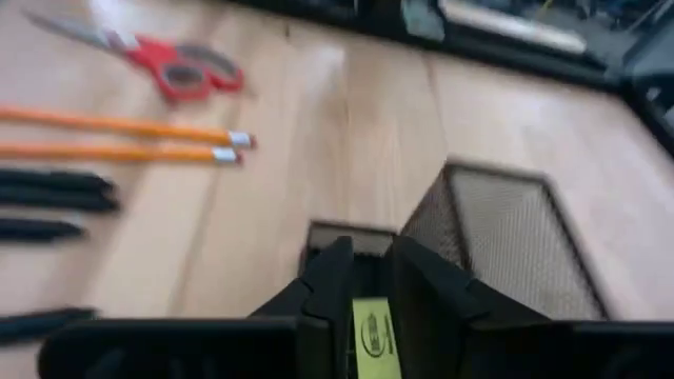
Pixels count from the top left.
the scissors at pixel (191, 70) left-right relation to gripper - Left.
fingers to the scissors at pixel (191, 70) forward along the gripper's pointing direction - 0.207 m.
